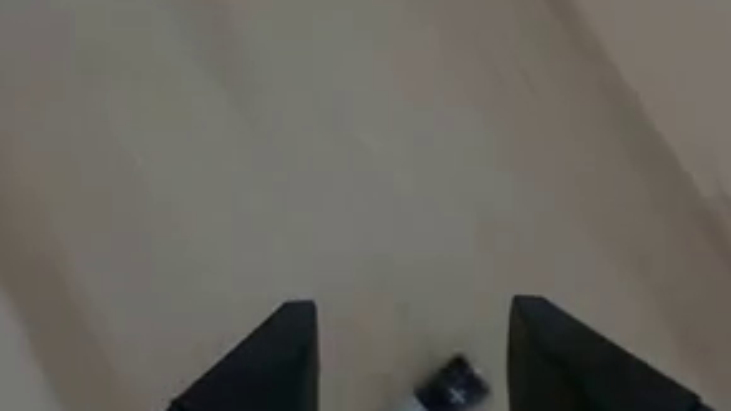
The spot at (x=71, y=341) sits 7 inches from the camera.
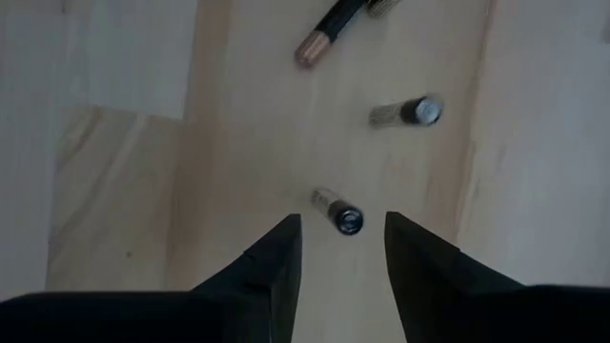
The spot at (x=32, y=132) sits 5 inches from the camera.
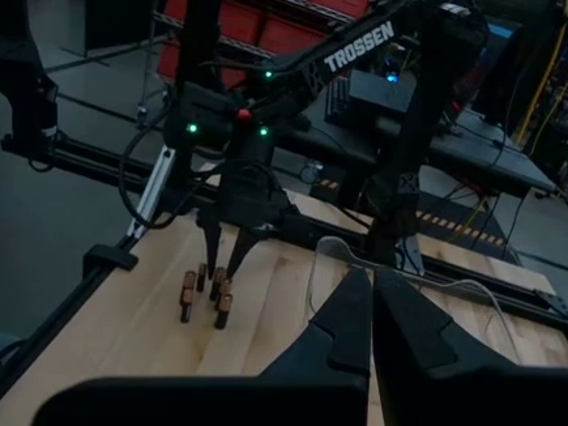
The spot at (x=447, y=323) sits 3 inches from the camera.
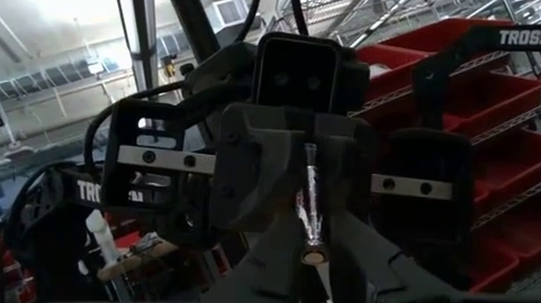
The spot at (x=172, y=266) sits 135 inches from the camera.
